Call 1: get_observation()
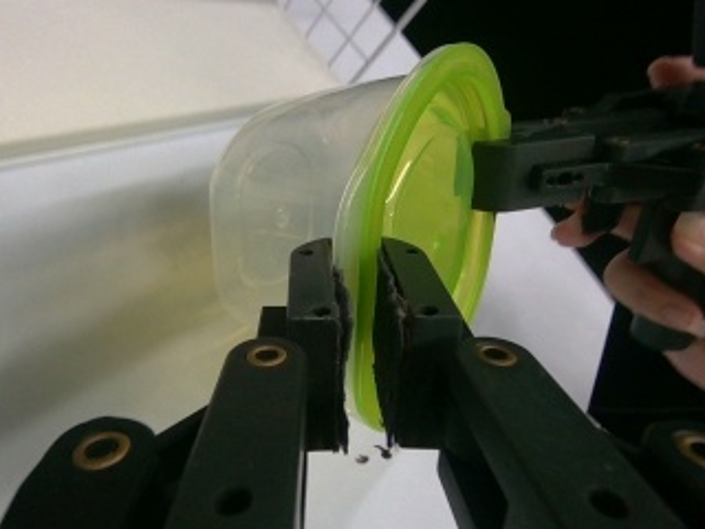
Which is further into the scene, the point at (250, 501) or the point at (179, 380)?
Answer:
the point at (179, 380)
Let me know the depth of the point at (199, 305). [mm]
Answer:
182 mm
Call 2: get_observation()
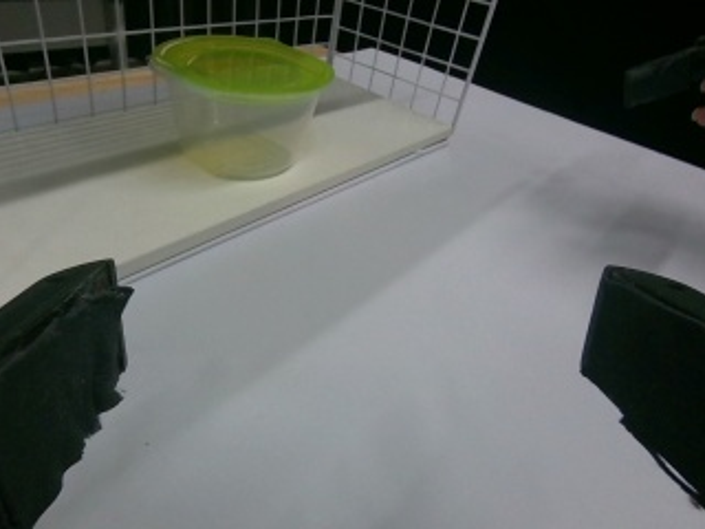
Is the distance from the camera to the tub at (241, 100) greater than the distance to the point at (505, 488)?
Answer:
yes
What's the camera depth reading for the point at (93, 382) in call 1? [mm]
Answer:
144 mm
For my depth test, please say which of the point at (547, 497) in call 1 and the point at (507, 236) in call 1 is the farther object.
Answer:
the point at (507, 236) in call 1
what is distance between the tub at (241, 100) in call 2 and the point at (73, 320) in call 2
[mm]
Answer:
204 mm
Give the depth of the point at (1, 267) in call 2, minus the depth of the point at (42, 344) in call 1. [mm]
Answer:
57 mm
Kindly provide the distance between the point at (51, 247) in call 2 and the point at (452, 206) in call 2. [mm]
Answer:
256 mm
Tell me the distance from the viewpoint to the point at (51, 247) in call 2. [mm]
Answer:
213 mm
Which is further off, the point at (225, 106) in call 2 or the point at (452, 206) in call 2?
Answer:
the point at (452, 206) in call 2
